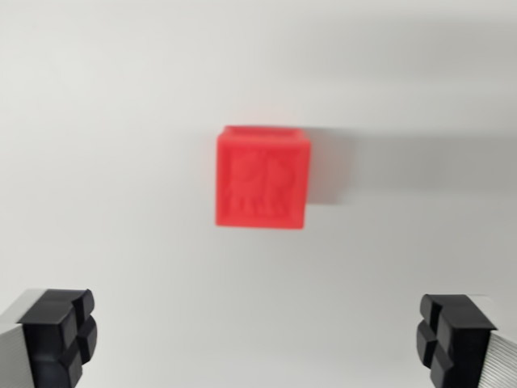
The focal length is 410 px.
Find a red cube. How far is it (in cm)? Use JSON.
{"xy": [262, 162], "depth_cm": 23.2}
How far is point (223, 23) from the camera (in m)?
0.26
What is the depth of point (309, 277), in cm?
30.8
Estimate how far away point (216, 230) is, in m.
0.30
